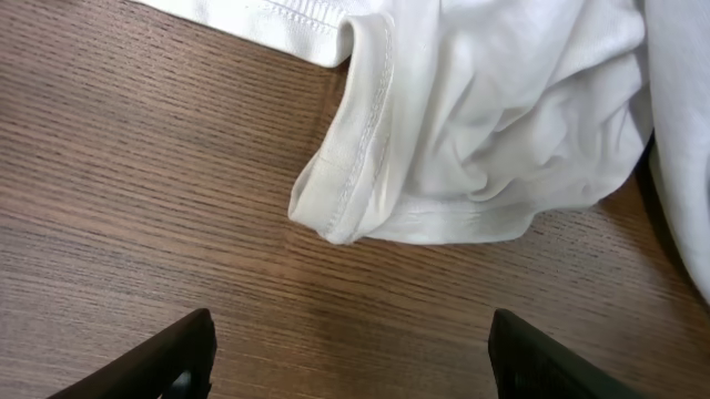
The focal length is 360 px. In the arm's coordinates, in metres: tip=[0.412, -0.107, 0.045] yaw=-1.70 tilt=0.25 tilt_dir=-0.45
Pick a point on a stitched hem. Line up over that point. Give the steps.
Stitched hem: at (345, 183)
Going straight down, the gripper lands at: (342, 251)
Error right in the picture ~ 0.000 m
Error up in the picture ~ 0.029 m
Picture right, in the arm's axes = (cos(yaw), sin(yaw)) = (cos(-1.70), sin(-1.70)) = (-0.129, -0.992)
Picture up, in the arm's axes = (-sin(yaw), cos(yaw)) = (0.992, -0.129)
Move = error right * picture right + error up * picture up = 0.000 * (-0.129, -0.992) + 0.029 * (0.992, -0.129) = (0.029, -0.004) m
Goal = tip + move = (0.412, -0.107) + (0.029, -0.004) = (0.441, -0.111) m
Length of the move = sqrt(0.029**2 + (-0.004)**2) = 0.029 m
Lined up before the move (within 0.02 m)? 0.029 >= 0.02, so no
